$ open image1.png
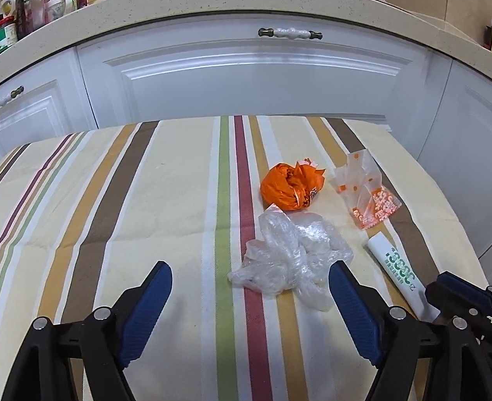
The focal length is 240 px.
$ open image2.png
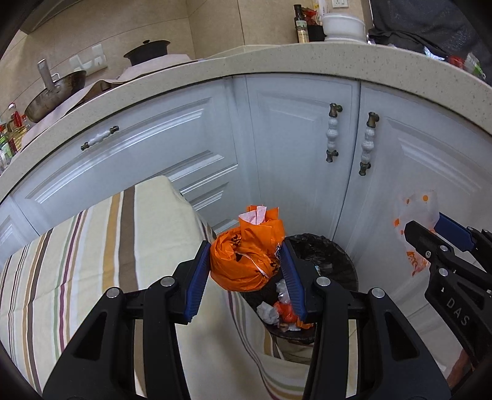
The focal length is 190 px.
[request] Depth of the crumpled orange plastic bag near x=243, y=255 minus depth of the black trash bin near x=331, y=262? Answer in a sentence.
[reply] That's about -35.5 cm.
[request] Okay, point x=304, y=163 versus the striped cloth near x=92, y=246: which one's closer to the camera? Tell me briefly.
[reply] The striped cloth near x=92, y=246, by the look of it.
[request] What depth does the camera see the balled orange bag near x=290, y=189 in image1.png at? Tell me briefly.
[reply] 19.1 cm or so.
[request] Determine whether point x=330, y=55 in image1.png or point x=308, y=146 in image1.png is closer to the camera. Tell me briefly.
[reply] Going with point x=308, y=146 in image1.png.
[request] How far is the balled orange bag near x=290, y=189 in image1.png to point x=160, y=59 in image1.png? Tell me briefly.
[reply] About 34.9 cm.
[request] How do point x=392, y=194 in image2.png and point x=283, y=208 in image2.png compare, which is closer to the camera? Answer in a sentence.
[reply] The nearer one is point x=392, y=194 in image2.png.
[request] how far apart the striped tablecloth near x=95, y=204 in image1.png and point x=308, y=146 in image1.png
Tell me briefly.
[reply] About 25.6 cm apart.
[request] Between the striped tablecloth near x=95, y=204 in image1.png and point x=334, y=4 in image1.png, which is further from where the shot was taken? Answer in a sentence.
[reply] Point x=334, y=4 in image1.png lies farther out.
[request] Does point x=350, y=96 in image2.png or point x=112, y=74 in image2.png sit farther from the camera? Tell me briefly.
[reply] Point x=112, y=74 in image2.png, I'd say.
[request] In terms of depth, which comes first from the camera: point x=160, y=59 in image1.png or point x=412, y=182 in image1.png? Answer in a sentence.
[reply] Point x=412, y=182 in image1.png is closer.
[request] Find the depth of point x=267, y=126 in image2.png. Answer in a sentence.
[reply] I'd say 50.3 cm.
